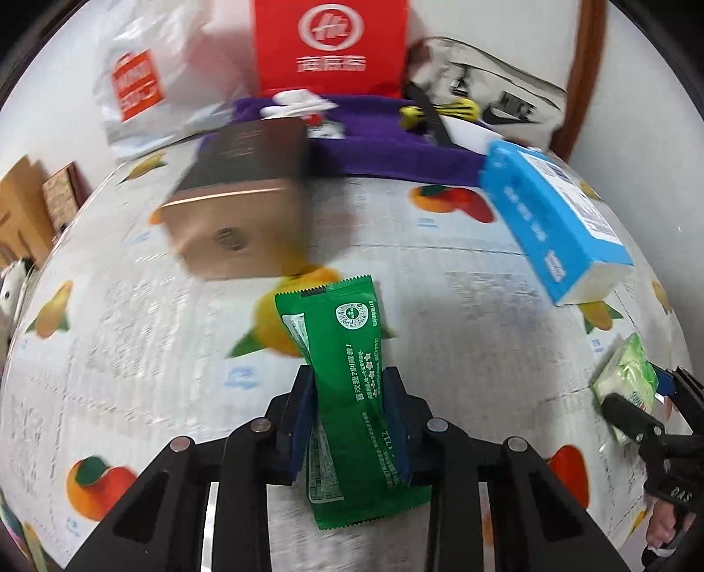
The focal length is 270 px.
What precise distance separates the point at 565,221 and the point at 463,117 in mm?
225

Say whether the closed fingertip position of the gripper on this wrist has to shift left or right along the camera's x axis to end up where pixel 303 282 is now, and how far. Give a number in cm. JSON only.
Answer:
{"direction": "left", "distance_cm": 2.6}

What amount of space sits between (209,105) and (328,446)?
428 mm

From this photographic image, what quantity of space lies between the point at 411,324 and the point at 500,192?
0.550 feet

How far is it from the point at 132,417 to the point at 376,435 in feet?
0.433

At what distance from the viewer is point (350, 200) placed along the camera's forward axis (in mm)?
210

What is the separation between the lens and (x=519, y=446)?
6.3cm

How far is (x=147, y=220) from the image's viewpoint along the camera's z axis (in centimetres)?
19.5

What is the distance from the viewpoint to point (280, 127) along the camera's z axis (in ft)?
0.526

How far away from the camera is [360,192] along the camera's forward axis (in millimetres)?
217

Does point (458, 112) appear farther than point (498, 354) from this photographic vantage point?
Yes

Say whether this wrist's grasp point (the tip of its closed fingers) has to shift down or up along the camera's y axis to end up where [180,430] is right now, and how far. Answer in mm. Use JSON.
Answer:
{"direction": "down", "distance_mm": 28}

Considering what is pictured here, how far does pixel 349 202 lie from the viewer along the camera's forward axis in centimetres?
20.8

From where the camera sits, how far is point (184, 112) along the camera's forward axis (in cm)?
25.4

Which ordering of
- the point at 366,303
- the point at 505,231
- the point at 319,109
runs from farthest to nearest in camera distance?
1. the point at 319,109
2. the point at 505,231
3. the point at 366,303

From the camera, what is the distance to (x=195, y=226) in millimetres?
124

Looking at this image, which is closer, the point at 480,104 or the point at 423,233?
the point at 423,233

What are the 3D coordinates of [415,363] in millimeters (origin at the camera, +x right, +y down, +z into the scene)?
(35, 30, 135)

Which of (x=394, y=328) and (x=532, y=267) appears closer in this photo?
(x=394, y=328)

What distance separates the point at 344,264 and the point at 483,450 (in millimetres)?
133

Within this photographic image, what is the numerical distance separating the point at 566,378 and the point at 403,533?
0.135 metres

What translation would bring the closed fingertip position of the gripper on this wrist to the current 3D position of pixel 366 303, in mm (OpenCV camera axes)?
(10, -36, 6)

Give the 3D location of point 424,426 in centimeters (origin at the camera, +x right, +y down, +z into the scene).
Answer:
(2.5, 3.9, 7.8)

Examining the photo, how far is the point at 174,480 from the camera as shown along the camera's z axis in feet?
0.161

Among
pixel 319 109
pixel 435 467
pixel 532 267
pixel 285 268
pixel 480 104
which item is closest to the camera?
pixel 435 467

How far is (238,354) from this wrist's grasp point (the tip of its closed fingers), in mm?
58

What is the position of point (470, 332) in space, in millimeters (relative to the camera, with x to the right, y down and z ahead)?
(72, 16, 146)
